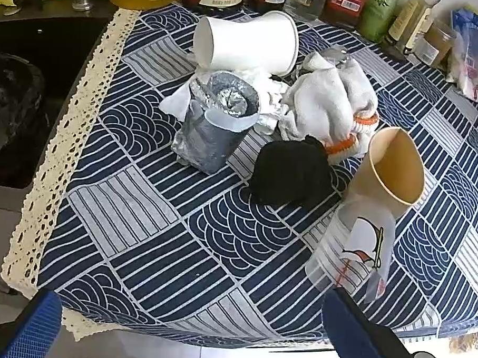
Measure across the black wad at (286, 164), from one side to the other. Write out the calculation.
Real size ≈ 5.5 cm
Edges: (283, 140), (293, 202)
Apparent size = √((293 − 283)² + (202 − 140)²) = 63 px
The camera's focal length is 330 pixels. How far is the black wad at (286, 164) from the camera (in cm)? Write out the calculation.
Distance from the camera = focal length × real size ÷ apparent size = 330 × 5.5 ÷ 63 = 28.8 cm
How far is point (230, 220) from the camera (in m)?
0.288
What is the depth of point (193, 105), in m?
0.234
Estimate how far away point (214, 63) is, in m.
0.289
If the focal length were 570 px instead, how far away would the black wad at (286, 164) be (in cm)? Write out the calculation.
Distance from the camera = focal length × real size ÷ apparent size = 570 × 5.5 ÷ 63 = 49.8 cm
